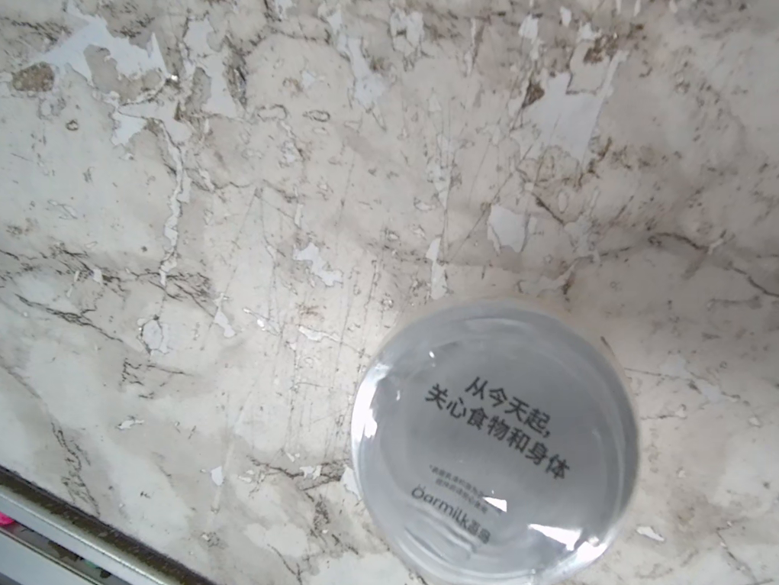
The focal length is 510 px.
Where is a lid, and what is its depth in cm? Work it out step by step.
Pixel: (490, 415)
Edge pixels: (361, 489), (630, 404)
Size in the image = √((630 − 361)² + (489 − 404)²) = 282 px
True size ≈ 7.0 cm
Depth = focal length × true size ÷ size in the image = 510 × 7.0 ÷ 282 = 12.7 cm
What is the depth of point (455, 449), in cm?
12.8
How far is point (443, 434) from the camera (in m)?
0.13
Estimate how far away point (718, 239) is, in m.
0.16
